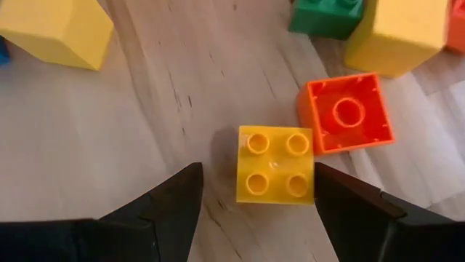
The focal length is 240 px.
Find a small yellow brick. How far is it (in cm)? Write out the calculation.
Position in the image: (276, 175)
Edges: (274, 203), (277, 126)
Size in the image = sqrt((277 - 274)**2 + (203 - 126)**2) = 77 px
Actual size ~ 3.1 cm
Depth = focal length * actual size / size in the image = 240 * 3.1 / 77 = 9.7 cm
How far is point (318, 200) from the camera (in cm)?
9.7
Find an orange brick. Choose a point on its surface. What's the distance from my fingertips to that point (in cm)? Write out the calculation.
Where the fingertips would meet: pixel (259, 171), depth ~ 10.9 cm
Orange brick: pixel (347, 113), depth ~ 10.6 cm
Forward = object depth - fingertip depth = 10.6 - 10.9 = -0.3 cm
Right of the fingertips ~ 3.9 cm
Down from the fingertips ~ -2.7 cm
Distance = sqrt(forward**2 + right**2 + down**2) = sqrt((-0.3)**2 + 3.9**2 + (-2.7)**2) = 4.8 cm
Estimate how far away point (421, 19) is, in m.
0.099
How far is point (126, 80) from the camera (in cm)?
12.4
